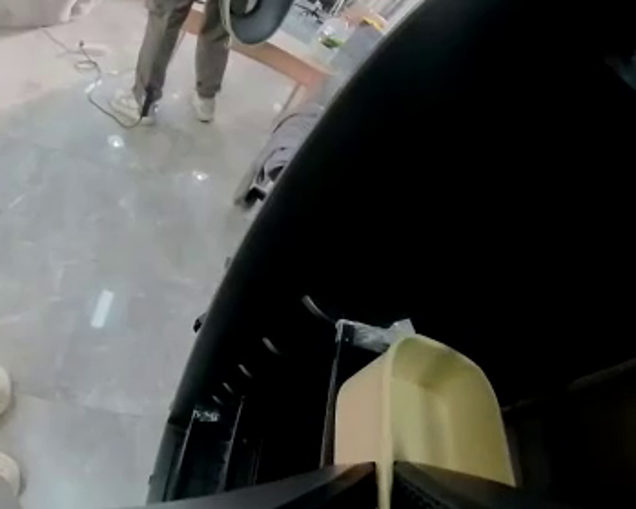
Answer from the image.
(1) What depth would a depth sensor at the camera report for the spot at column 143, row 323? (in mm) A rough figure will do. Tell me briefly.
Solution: I'd say 705 mm.
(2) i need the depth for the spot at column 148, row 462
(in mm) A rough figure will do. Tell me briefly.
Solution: Close to 501 mm.
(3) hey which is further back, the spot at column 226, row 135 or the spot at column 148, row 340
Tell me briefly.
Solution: It would be the spot at column 226, row 135.
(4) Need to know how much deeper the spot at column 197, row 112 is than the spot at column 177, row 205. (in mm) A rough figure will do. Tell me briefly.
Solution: Roughly 386 mm farther from the camera.
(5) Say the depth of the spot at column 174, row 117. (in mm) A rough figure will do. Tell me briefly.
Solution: It's 1308 mm away.
